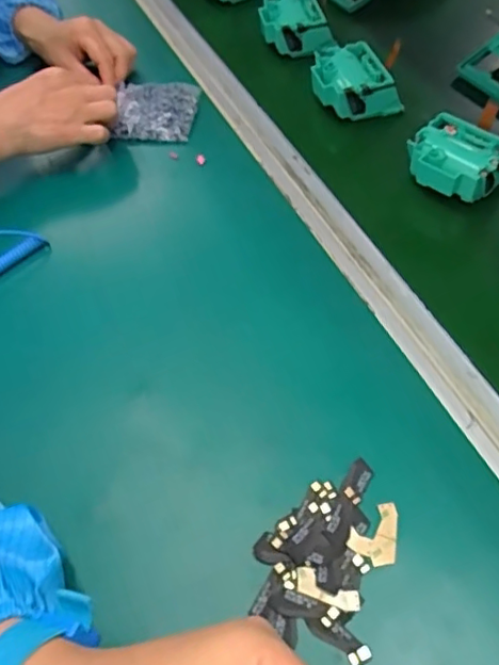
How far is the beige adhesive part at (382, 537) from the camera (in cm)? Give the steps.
Endpoints: (380, 504), (380, 568)
Real size ≈ 3.8 cm
Size in the image = 568 - 504 = 64 px
Focal length ≈ 610 px
Distance = focal length · real size / size in the image = 610 · 3.8 / 64 = 36.2 cm
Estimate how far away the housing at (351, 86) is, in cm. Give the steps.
Endpoints: (311, 81), (395, 81)
Real size ≈ 8.5 cm
Size in the image = 395 - 311 = 84 px
Distance = focal length · real size / size in the image = 610 · 8.5 / 84 = 61.7 cm
